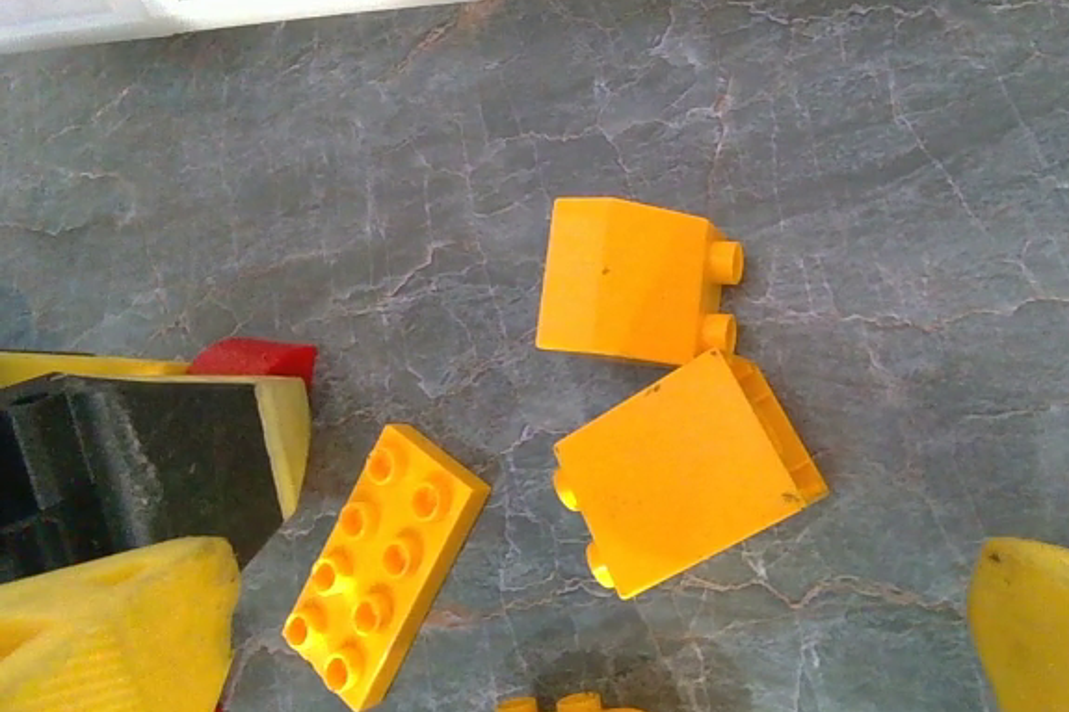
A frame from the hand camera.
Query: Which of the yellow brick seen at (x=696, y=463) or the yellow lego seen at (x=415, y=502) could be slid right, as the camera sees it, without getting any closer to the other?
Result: the yellow brick
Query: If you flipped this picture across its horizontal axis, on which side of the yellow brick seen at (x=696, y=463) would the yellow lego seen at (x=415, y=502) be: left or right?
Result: left
